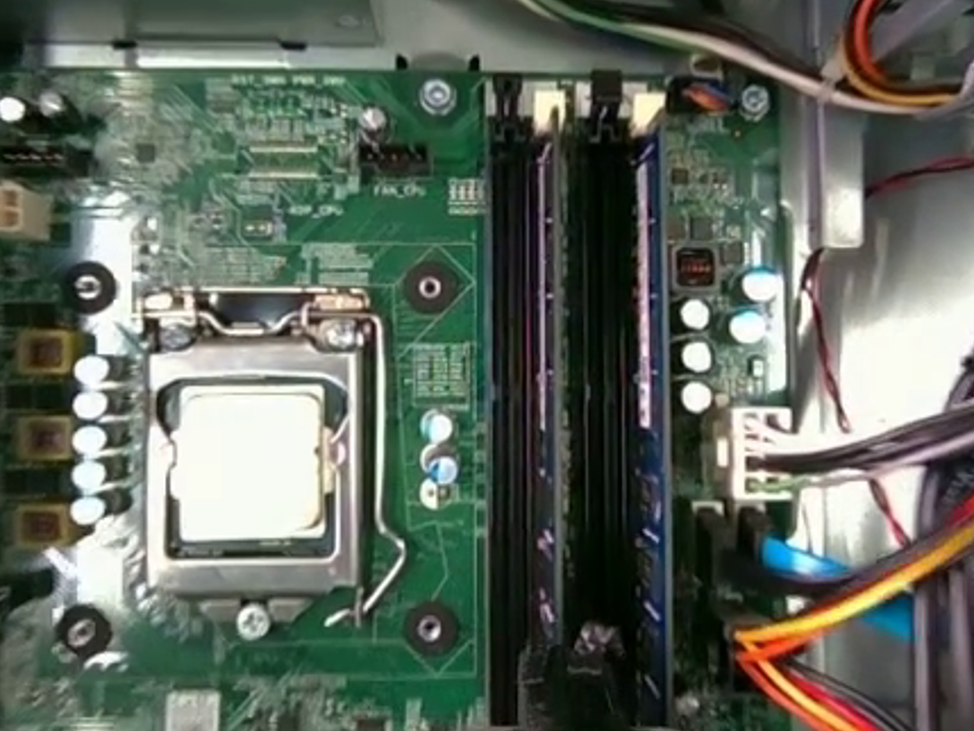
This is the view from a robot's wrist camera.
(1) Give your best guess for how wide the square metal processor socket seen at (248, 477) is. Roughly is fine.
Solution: Approx. 3 centimeters
